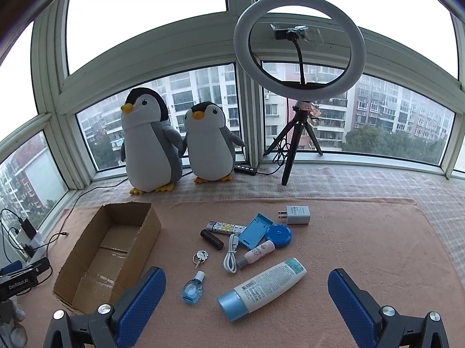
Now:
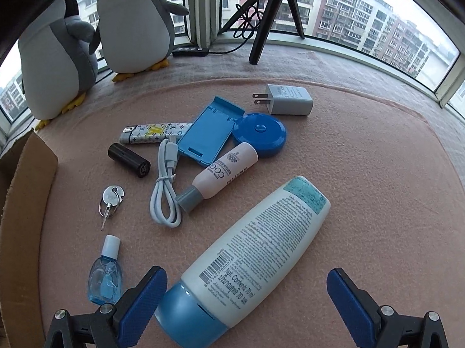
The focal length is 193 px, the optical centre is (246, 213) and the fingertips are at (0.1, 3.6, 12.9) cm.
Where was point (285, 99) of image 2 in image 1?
[294, 216]
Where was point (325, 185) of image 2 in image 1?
[308, 262]
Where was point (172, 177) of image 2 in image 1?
[234, 252]
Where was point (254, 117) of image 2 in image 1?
[277, 226]
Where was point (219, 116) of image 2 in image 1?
[259, 224]
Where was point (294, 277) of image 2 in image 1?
[283, 301]
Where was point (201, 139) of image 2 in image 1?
[249, 236]
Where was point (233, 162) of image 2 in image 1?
[263, 249]
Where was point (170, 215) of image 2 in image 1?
[232, 267]
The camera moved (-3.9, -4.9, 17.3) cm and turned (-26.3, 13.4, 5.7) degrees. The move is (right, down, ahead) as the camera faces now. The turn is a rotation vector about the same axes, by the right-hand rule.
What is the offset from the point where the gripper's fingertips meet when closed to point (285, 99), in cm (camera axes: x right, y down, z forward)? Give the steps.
In image 1: (294, 216)
Lens distortion: too large to triangulate
Depth by eye ≈ 17.0 cm
Right of the camera ≈ 4.0 cm
Down from the camera ≈ -11.7 cm
From the fingertips = (right, down, depth) - fingertips = (4.0, -11.7, 17.0) - (0.1, 3.6, 12.9) = (3.9, -15.3, 4.1) cm
If I closed now, would that point be between the fingertips? no
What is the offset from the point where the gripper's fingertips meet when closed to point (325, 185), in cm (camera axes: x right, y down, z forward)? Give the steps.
In image 1: (308, 262)
Lens distortion: small
Corrected for the turn = (308, 262) rotated by (26.3, -13.4, -5.7) degrees = (260, 167)
Shift in x = 260 - 325 = -65 px
Pixels from centre = 260 - 246 = 14 px
Depth = (focal length * move right - pixels from centre * move ahead) / shift = (193 * (-3.9) - 14 * 17.3) / (-65) = (-752.7 - 242.2) / (-65) = -994.9 / (-65) = 15.3 cm
Right of the camera ≈ 6.7 cm
Down from the camera ≈ -2.3 cm
From the fingertips = (right, down, depth) - fingertips = (6.7, -2.3, 15.3) - (0.1, 3.6, 12.9) = (6.6, -5.9, 2.4) cm
If I closed now, would that point be between the fingertips? no
